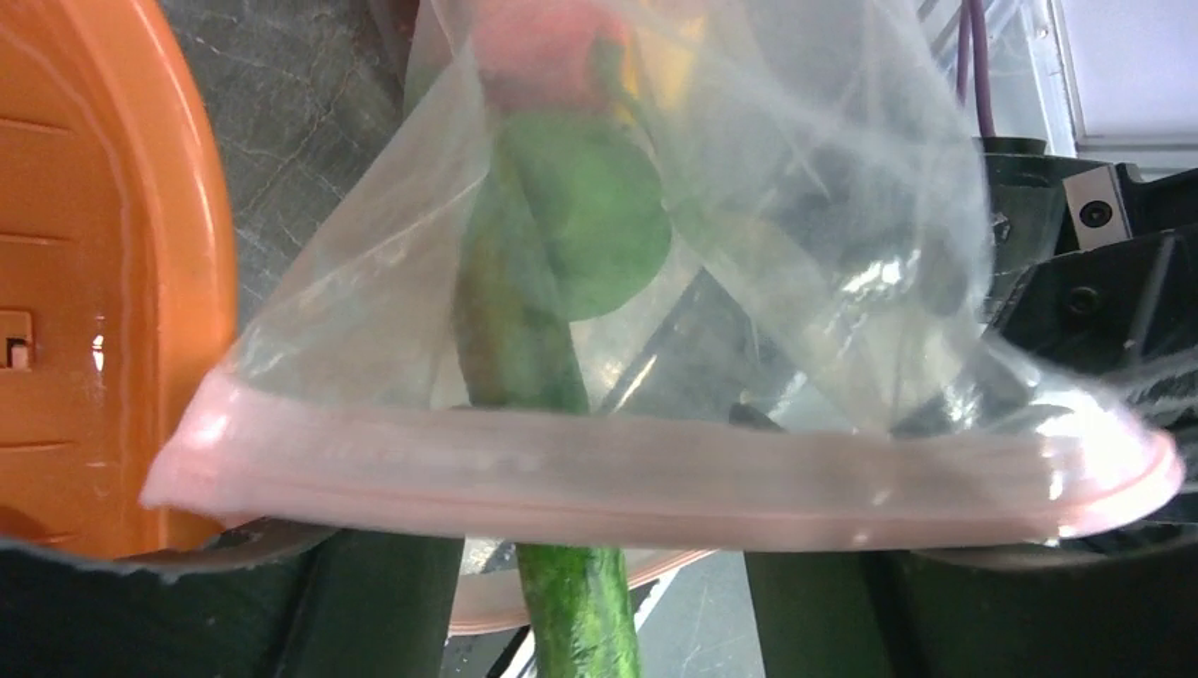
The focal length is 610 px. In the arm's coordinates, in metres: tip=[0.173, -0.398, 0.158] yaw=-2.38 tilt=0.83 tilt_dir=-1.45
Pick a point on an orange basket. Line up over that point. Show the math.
Orange basket: at (117, 269)
Spot straight below the gripper: (433, 321)
Error right in the image ≈ -0.099 m
Error up in the image ≈ 0.031 m
Image right, in the arm's axes = (cos(yaw), sin(yaw)) = (cos(-2.38), sin(-2.38)) = (-0.724, -0.690)
Image up, in the arm's axes = (-sin(yaw), cos(yaw)) = (0.690, -0.724)
Move = error right × image right + error up × image up = -0.099 × (-0.724, -0.690) + 0.031 × (0.690, -0.724) = (0.093, 0.046) m
Goal = tip + move = (0.173, -0.398) + (0.093, 0.046) = (0.266, -0.352) m
Length of the move = √(0.093² + 0.046²) = 0.104 m
Already lined up (within 0.02 m)? 0.104 ≥ 0.02, so no
